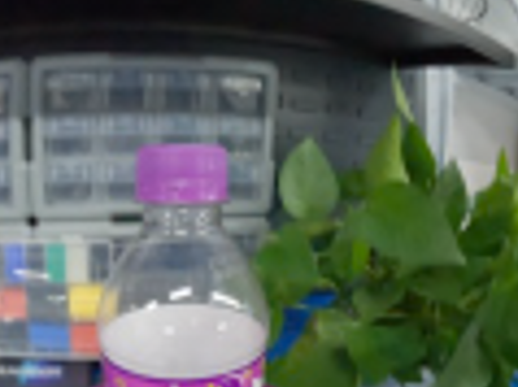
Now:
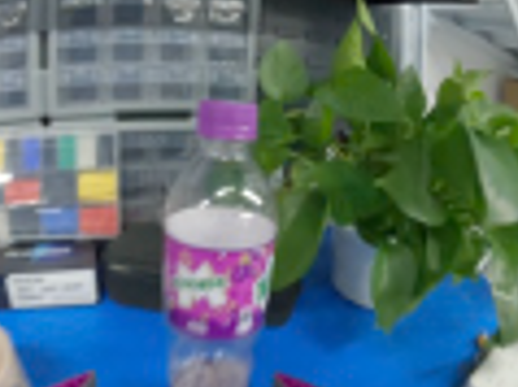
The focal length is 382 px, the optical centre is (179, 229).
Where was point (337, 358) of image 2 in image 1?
out of view
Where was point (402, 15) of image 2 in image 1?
[427, 77]
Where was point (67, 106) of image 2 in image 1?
[56, 205]
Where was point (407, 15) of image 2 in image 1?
[431, 76]
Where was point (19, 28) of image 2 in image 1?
[0, 111]
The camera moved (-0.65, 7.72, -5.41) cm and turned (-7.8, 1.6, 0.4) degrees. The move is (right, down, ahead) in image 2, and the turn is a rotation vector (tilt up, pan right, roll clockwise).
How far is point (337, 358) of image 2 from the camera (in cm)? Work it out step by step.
Same point in image 1: out of view, so can't triangulate
Depth by eye ≈ 34.2 cm
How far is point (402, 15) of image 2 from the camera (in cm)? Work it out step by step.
Same point in image 1: (427, 77)
Lens distortion: too large to triangulate
Depth by eye ≈ 59.0 cm
